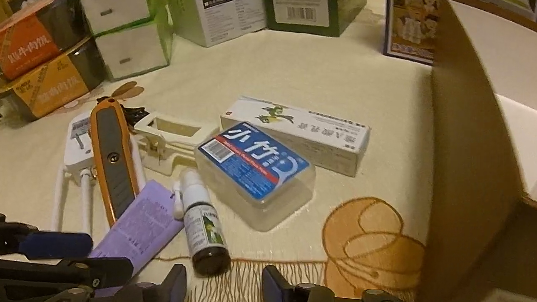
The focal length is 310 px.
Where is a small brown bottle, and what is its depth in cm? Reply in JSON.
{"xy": [211, 259], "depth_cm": 18.6}
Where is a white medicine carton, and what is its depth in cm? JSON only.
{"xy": [333, 143], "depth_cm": 22.2}
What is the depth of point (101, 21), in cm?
37.0
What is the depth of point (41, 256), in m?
0.166
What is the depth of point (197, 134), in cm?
25.7
